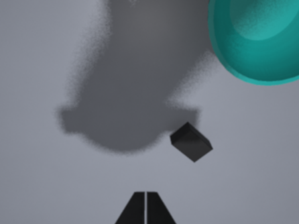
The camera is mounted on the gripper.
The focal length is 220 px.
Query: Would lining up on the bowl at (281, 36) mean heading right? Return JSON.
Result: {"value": true}
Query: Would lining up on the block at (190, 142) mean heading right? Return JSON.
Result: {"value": true}
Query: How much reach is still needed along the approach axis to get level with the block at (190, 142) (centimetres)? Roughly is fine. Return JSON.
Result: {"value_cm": 6}
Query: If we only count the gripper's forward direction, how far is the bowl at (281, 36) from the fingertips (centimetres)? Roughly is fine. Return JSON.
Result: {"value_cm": 7}
